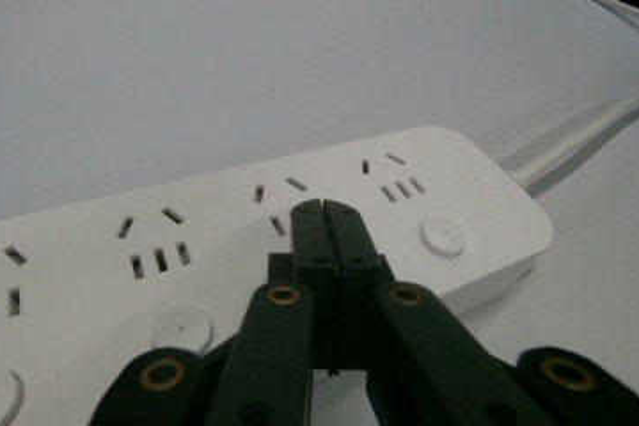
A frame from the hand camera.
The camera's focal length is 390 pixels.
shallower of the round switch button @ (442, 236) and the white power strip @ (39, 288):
white power strip
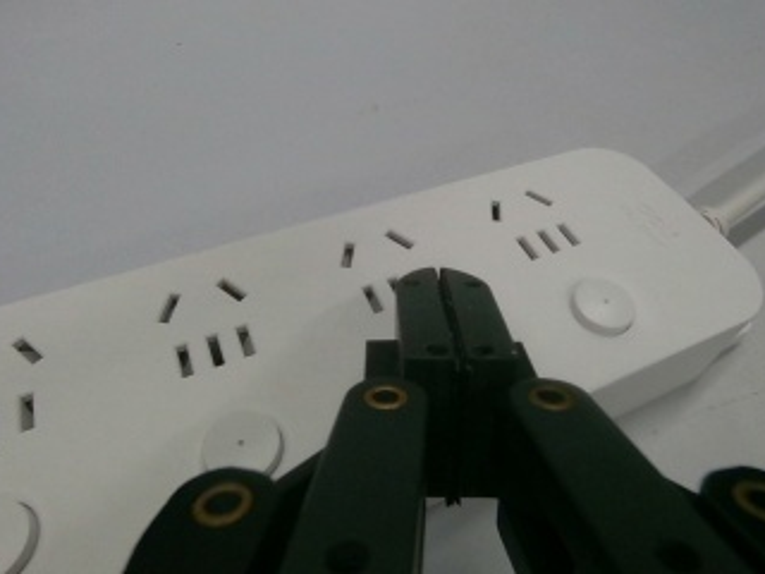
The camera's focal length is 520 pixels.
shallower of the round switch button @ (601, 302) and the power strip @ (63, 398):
power strip
